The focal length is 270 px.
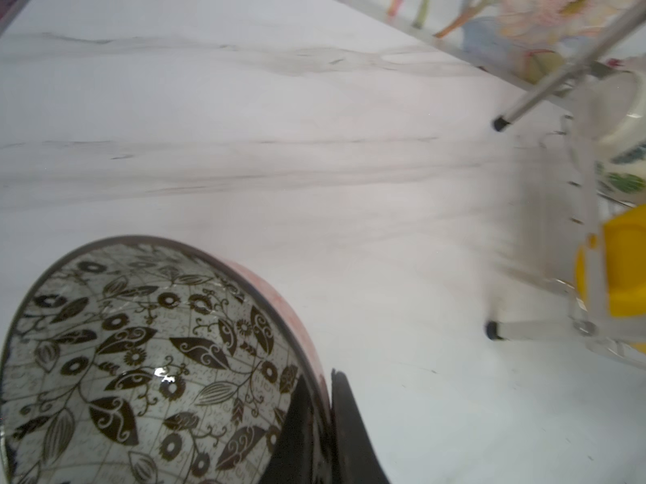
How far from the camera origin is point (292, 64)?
0.917ft

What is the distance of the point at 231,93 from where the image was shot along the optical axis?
255mm

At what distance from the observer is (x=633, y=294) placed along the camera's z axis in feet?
0.572

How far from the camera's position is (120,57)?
9.35 inches

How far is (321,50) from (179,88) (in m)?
0.152

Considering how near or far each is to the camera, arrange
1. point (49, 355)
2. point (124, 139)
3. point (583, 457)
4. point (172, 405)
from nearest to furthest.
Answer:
1. point (49, 355)
2. point (172, 405)
3. point (124, 139)
4. point (583, 457)

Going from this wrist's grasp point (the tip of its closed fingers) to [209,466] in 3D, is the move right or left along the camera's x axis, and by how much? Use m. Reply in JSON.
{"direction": "left", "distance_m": 0.049}

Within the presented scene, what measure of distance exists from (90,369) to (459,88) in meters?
0.410

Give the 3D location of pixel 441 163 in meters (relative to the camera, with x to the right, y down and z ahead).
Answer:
(0.130, -0.081, 0.296)

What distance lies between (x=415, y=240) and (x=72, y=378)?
0.825ft

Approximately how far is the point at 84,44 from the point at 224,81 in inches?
4.64

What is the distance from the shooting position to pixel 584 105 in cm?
23.6

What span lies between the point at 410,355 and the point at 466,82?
1.025 ft

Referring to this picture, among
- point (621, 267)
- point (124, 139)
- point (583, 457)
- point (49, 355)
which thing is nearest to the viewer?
point (49, 355)

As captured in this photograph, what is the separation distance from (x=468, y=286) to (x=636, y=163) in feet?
0.492

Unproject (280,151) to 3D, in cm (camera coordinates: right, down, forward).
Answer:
(-4.0, -7.9, 25.3)

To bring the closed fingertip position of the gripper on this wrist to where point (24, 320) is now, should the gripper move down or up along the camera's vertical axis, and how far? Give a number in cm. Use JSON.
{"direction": "up", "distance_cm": 2.2}

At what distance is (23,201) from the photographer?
19.5 centimetres

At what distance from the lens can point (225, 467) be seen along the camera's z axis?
0.120 metres

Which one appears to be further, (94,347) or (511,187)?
(511,187)

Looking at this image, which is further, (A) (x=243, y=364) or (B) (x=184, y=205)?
(B) (x=184, y=205)

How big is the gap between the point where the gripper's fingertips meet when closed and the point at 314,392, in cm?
1.2

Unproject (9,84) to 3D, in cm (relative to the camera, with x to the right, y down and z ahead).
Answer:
(-24.8, -11.7, 21.1)

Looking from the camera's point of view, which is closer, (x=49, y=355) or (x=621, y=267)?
(x=49, y=355)

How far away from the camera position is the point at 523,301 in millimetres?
278

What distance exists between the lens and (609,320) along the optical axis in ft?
0.555

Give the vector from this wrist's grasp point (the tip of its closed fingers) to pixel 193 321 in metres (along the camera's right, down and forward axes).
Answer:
(-0.059, -0.014, 0.032)
